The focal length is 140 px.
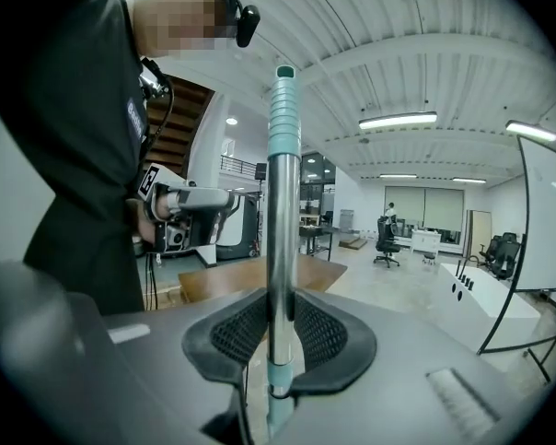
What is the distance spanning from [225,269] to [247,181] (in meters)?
7.91

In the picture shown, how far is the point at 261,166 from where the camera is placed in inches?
108.22

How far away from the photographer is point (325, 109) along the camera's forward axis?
1872mm

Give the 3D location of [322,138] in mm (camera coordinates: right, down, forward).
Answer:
(1043, -1972, 2881)

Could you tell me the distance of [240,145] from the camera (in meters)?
7.64

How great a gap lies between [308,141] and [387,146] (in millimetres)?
1945

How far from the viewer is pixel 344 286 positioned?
2.03m

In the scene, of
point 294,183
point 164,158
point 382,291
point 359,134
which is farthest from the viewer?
point 359,134

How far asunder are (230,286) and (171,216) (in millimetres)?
588

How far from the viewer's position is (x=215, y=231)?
0.23 m

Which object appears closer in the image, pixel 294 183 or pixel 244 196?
pixel 294 183

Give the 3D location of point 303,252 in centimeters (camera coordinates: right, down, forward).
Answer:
(45.0, 54.3, 242.8)

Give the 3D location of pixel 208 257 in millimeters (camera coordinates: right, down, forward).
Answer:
(-886, 448, 1654)

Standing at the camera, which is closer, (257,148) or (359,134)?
(359,134)

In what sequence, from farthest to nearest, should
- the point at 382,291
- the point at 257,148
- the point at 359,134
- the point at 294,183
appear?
1. the point at 257,148
2. the point at 359,134
3. the point at 382,291
4. the point at 294,183

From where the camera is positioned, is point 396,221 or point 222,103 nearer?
point 222,103

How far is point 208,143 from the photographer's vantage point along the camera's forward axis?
1696mm

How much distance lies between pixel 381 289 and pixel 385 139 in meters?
2.84

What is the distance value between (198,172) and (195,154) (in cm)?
64.6

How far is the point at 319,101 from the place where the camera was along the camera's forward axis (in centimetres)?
171.8

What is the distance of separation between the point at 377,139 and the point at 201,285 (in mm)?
3555

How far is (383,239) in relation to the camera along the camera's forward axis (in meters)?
2.95

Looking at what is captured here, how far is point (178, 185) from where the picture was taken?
7.07 inches
